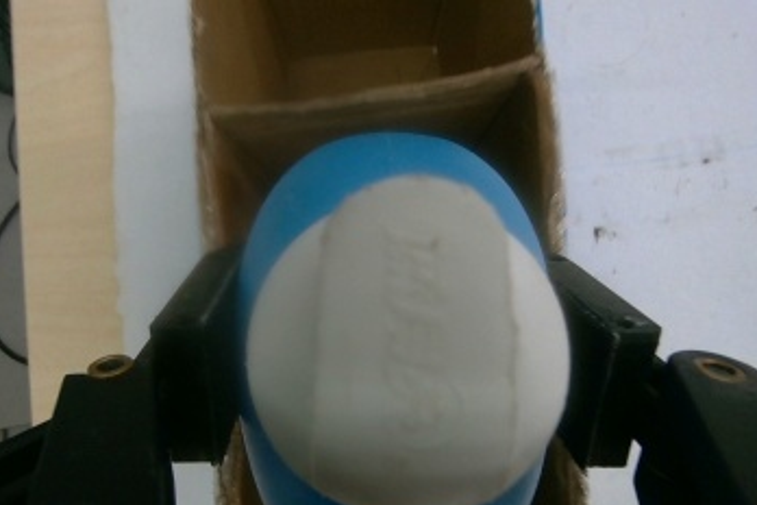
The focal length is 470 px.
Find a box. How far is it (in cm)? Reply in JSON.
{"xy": [320, 70], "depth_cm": 29.6}
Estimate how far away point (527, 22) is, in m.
0.13
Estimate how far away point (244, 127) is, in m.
0.14
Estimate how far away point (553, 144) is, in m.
0.13
